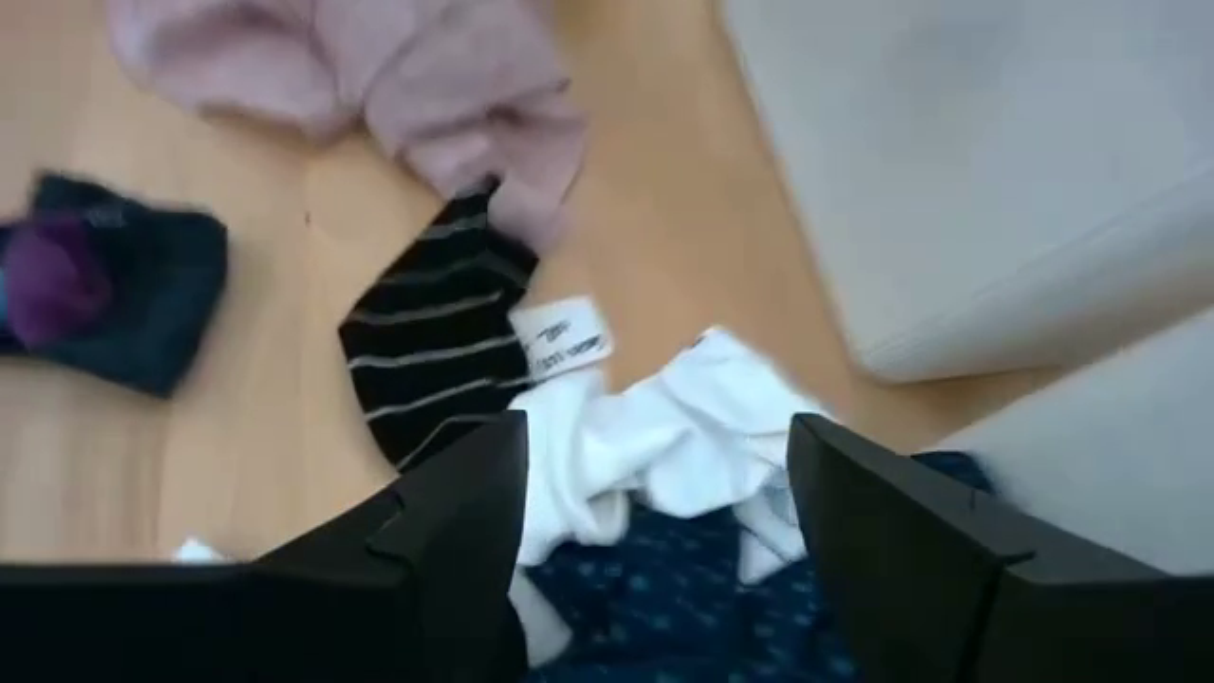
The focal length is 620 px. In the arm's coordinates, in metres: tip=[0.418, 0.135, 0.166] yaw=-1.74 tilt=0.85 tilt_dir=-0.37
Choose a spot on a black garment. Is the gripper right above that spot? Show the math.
Black garment: at (431, 344)
Spot straight below the gripper: (560, 553)
Gap right in the image: about -0.059 m
Gap up in the image: about 0.090 m
Image right, in the arm's axes = (cos(yaw), sin(yaw)) = (cos(-1.74), sin(-1.74)) = (-0.168, -0.986)
Image up, in the arm's axes = (-sin(yaw), cos(yaw)) = (0.986, -0.168)
Move = gap right * image right + gap up * image up = -0.059 * (-0.168, -0.986) + 0.090 * (0.986, -0.168) = (0.099, 0.043) m
Goal = tip + move = (0.418, 0.135) + (0.099, 0.043) = (0.517, 0.178) m
Length of the move = sqrt(0.099^2 + 0.043^2) = 0.108 m
Lined up (within 0.02 m)? 0.108 >= 0.02, so no
